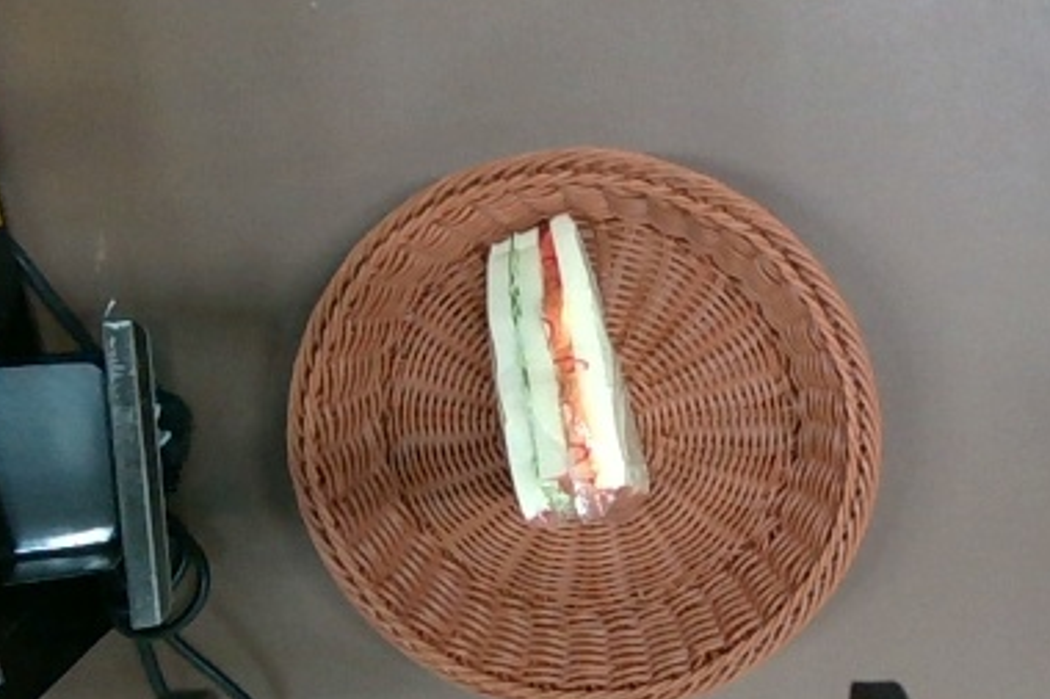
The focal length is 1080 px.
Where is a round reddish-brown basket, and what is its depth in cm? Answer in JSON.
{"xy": [634, 611], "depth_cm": 59.0}
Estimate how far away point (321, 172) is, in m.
0.553
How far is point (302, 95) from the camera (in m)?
0.543
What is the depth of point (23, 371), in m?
0.502
